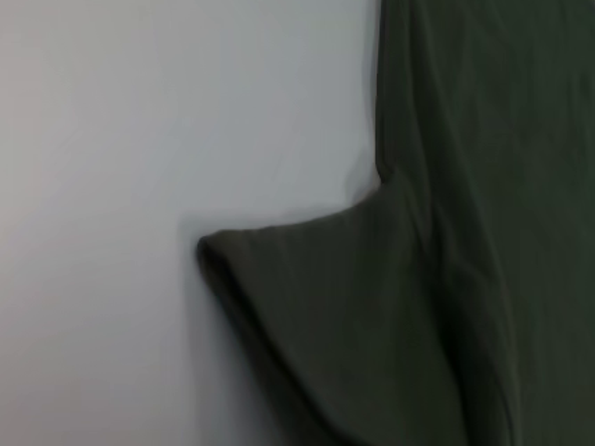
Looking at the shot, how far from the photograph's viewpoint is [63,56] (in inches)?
7.55

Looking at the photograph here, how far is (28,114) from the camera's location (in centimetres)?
17.8

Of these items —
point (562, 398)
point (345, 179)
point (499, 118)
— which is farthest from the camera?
point (499, 118)

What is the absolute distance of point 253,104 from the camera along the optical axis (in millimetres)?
245

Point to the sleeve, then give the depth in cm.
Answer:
[330, 338], 22.7 cm

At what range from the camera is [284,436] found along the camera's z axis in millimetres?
200

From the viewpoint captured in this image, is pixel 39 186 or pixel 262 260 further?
pixel 262 260

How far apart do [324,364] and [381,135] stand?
0.337 feet

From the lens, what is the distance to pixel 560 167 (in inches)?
17.71

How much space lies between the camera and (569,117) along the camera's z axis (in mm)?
501

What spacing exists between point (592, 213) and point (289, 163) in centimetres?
26.9

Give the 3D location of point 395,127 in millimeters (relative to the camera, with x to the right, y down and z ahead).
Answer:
(35, -34, 297)

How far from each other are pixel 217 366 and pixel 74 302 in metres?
0.039

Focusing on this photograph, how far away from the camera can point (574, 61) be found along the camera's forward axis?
0.566 m

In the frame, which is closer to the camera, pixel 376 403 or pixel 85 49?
pixel 85 49

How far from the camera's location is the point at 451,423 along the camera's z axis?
0.249m

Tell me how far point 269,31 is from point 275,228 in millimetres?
76

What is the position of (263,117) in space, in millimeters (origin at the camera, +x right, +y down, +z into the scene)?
(-10, -31, 246)
